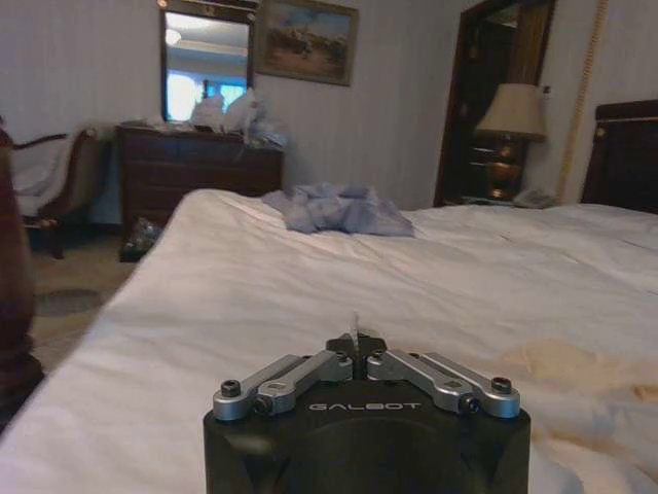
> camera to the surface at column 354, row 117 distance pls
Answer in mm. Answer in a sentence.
The surface at column 354, row 117 sits 3651 millimeters from the camera.
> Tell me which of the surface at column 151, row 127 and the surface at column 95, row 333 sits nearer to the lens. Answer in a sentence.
Between the surface at column 95, row 333 and the surface at column 151, row 127, the nearer to the camera turns out to be the surface at column 95, row 333.
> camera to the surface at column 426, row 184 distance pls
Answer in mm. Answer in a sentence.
In camera coordinates, the surface at column 426, row 184 has a depth of 3988 millimeters.
